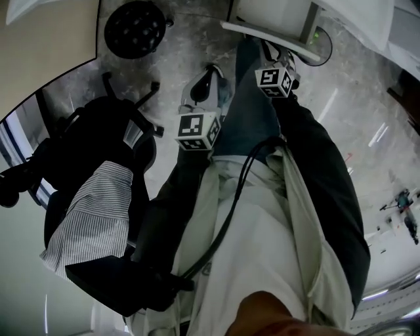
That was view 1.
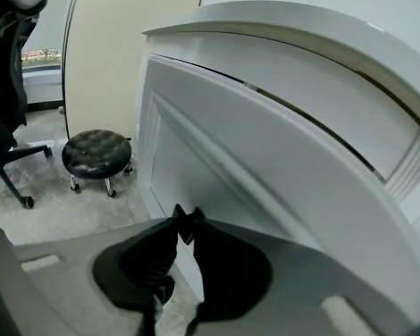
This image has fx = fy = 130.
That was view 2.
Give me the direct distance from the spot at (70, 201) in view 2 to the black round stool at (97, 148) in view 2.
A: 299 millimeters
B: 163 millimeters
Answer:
A
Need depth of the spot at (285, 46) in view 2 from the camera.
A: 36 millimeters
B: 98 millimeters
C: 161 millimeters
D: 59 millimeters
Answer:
C
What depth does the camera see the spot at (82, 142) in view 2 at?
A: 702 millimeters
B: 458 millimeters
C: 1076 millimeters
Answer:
B
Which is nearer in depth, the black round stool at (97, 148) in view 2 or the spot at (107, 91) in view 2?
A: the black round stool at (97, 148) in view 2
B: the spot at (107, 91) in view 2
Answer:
A
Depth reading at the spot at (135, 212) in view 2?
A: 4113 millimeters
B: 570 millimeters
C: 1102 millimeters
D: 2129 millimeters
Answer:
B
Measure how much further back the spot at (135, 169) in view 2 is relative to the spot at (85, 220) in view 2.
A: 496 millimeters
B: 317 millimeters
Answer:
B
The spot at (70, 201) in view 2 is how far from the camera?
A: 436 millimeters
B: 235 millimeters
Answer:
A
